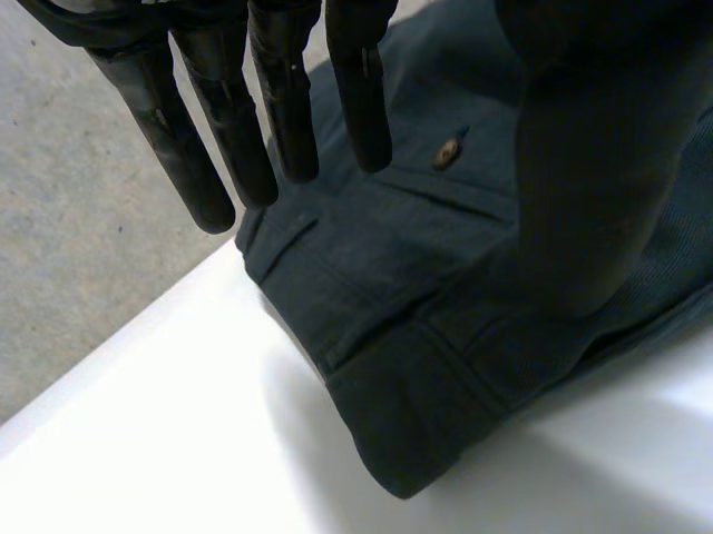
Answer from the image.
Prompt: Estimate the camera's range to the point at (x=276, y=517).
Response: I'd say 16.9 cm.

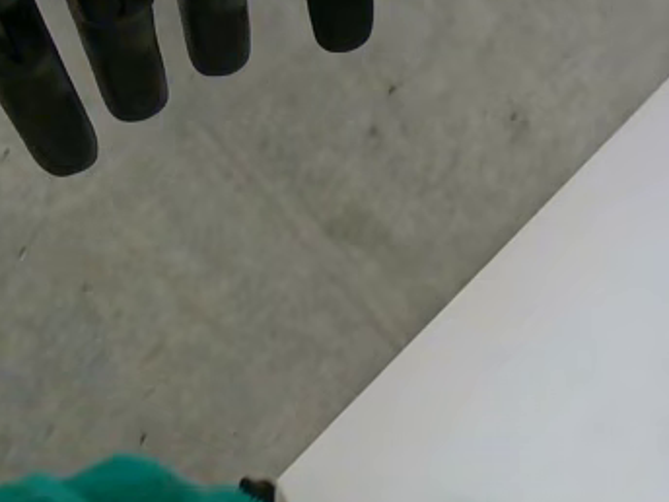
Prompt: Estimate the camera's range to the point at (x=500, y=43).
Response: I'd say 69.7 cm.

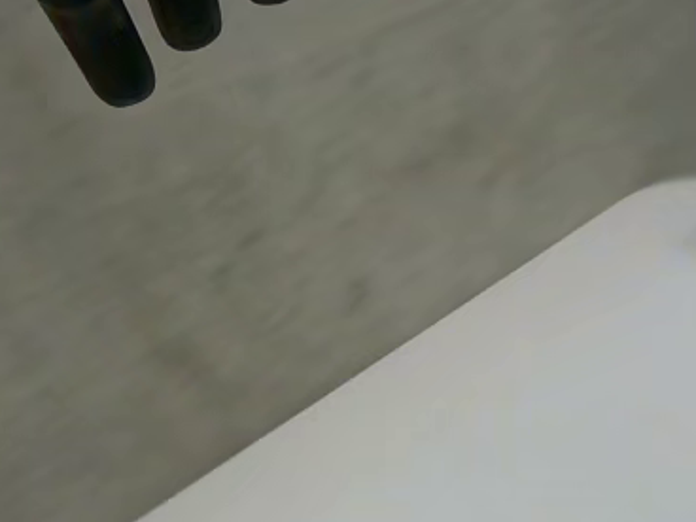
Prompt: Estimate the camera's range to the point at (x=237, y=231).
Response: I'd say 68.5 cm.

